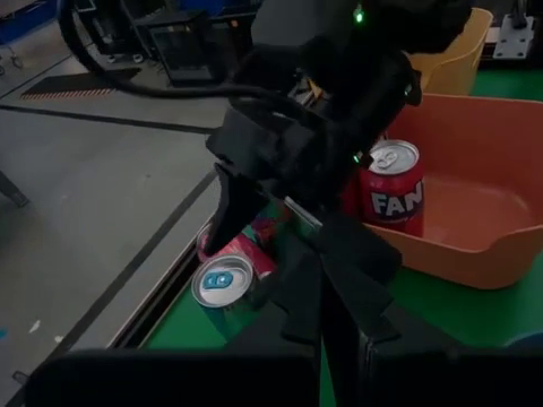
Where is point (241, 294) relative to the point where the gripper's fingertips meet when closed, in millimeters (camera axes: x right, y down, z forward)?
(-36, 50, 175)

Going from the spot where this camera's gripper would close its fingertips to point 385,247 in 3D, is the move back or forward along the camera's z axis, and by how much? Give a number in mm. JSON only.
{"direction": "forward", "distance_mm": 114}

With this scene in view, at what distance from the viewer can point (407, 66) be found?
10.08 inches

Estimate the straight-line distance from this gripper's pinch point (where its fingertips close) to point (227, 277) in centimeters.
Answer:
20.0

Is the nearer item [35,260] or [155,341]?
[155,341]

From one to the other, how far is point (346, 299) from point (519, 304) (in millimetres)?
368

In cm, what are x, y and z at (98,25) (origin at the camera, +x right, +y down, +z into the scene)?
(-182.5, -188.7, 391.1)

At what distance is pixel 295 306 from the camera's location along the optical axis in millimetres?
71

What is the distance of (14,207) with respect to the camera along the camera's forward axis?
2.413 m

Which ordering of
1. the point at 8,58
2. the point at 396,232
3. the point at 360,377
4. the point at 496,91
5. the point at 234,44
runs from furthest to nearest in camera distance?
the point at 8,58
the point at 234,44
the point at 496,91
the point at 396,232
the point at 360,377

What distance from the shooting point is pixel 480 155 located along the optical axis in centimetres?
43.6

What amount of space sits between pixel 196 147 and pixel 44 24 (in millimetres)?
4054

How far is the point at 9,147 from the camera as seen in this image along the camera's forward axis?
3110 millimetres

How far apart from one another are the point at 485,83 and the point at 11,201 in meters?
2.759

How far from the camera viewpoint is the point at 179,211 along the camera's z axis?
194.3 cm

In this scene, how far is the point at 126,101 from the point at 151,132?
745mm

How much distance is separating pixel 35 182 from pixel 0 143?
1.054m

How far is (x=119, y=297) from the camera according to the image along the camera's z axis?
162.6cm

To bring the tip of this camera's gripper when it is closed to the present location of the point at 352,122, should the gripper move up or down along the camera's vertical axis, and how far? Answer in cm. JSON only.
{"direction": "up", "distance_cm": 7.6}

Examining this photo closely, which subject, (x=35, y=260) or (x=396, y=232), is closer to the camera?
(x=396, y=232)

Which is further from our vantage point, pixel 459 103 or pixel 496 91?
pixel 496 91

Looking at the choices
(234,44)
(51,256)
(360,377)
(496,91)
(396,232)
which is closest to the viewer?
(360,377)

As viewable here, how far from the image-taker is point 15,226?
2.247 m

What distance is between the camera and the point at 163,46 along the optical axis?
2.960m

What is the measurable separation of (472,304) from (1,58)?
6.172 metres

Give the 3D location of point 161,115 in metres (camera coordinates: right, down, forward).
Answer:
(-0.842, -0.670, 2.824)

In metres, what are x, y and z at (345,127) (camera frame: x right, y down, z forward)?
(0.051, -0.053, 0.253)
